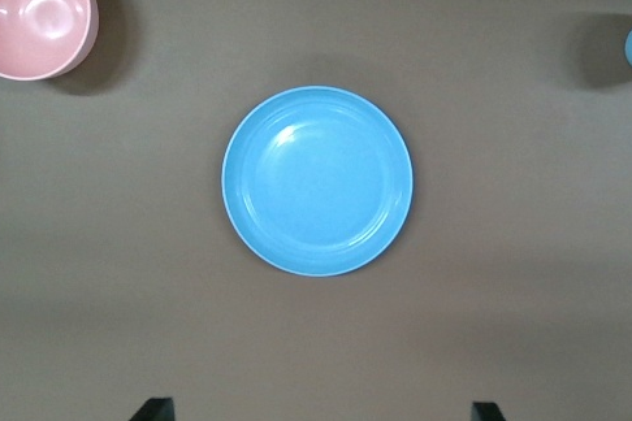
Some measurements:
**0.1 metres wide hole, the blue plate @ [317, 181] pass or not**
No.

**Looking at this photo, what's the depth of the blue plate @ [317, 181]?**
54.1 centimetres.

